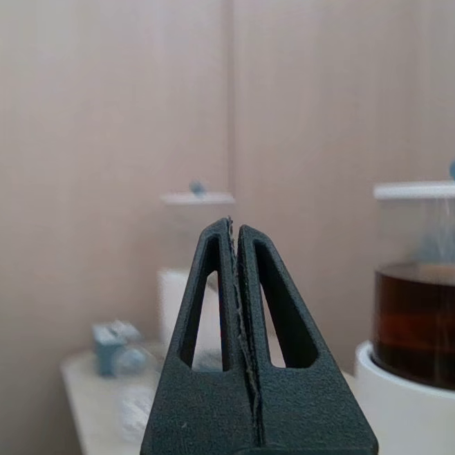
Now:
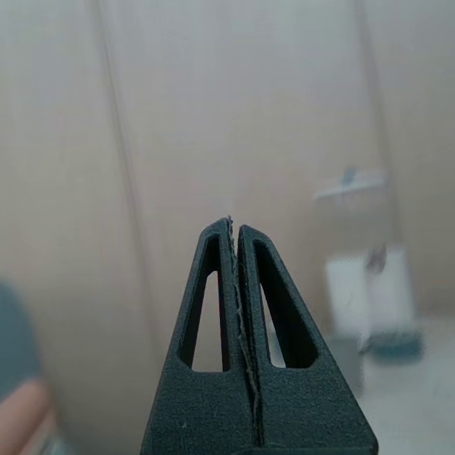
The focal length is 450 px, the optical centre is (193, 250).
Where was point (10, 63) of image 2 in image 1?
out of view
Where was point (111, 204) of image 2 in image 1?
out of view
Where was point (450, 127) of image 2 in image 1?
[285, 156]
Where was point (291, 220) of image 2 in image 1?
[129, 224]
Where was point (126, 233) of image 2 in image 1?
out of view
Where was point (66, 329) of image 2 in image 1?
out of view
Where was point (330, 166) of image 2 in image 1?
[175, 174]
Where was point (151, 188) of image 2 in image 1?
out of view
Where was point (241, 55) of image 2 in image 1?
[96, 33]
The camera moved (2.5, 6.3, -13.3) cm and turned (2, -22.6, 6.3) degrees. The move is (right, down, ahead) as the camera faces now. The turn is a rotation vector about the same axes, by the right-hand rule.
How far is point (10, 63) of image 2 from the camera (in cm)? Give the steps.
In image 1: out of view, so can't triangulate
Estimated depth: about 152.6 cm
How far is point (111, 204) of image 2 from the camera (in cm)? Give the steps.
In image 1: out of view, so can't triangulate
Estimated depth: about 155.4 cm
